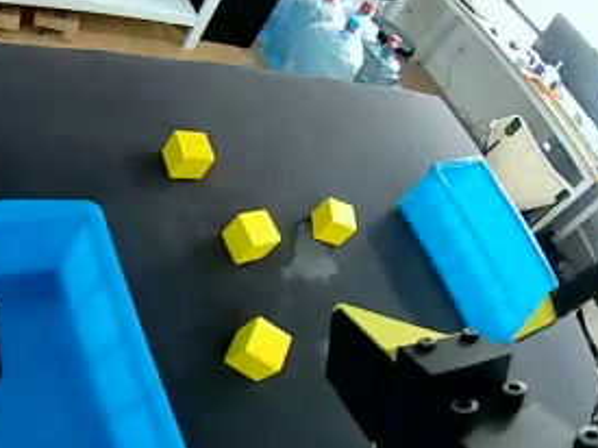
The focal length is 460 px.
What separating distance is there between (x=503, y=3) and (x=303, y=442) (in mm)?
3973

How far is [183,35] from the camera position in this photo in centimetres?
174.9

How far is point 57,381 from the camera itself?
0.765 feet

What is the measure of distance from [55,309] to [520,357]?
0.588 m

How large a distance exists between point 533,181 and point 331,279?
1808 mm

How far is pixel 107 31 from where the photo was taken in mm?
1494

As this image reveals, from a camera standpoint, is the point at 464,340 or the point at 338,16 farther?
the point at 338,16

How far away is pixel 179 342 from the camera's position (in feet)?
0.986

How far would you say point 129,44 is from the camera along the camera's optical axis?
152.7cm

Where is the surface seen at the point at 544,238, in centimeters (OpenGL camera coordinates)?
(139.0, -13.6, -230.2)

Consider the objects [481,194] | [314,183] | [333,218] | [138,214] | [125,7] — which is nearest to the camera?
[138,214]

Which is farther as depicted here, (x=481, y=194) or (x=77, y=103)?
(x=481, y=194)

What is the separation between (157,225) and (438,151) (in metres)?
0.560

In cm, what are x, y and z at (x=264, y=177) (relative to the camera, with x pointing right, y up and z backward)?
(-3.4, 4.5, -44.5)

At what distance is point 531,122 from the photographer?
2.839 m

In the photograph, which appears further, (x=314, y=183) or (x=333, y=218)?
(x=314, y=183)

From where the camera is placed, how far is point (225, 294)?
13.57 inches

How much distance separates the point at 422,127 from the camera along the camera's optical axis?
0.778 metres

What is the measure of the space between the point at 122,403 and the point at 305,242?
0.785ft

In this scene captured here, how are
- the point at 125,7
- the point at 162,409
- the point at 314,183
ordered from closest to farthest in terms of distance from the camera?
1. the point at 162,409
2. the point at 314,183
3. the point at 125,7

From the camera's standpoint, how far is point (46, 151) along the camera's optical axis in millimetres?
309

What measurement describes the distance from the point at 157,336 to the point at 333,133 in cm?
36.4

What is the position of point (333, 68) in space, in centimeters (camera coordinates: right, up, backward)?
(15.6, 59.9, -174.1)
